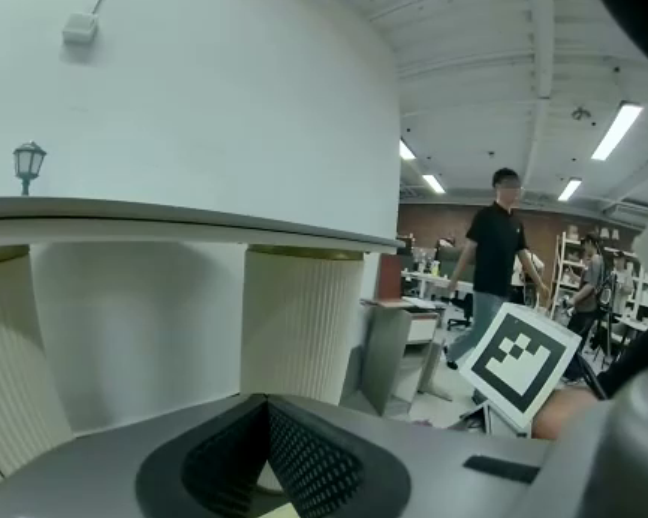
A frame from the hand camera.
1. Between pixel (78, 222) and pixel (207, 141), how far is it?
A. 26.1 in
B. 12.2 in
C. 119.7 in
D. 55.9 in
A.
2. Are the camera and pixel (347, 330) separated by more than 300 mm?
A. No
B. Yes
B.
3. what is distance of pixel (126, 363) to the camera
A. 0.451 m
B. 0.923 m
A.
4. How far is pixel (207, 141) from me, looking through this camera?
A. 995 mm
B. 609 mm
B.
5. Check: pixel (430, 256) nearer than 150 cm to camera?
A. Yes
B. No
B.
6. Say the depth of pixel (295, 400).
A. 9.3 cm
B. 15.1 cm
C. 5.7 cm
A.
